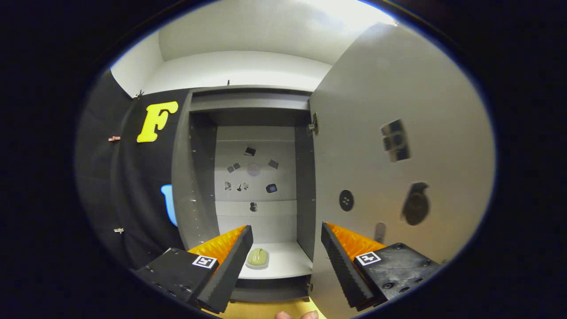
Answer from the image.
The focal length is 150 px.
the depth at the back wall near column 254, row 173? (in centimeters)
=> 60.9 centimeters.
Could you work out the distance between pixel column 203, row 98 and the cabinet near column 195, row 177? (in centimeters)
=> 28.0 centimeters.
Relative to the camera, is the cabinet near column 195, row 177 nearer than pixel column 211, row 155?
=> Yes.
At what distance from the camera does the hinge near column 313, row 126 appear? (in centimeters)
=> 35.7 centimeters.
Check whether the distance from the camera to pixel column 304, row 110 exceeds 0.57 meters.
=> No.
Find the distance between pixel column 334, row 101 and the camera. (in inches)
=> 10.4 inches.
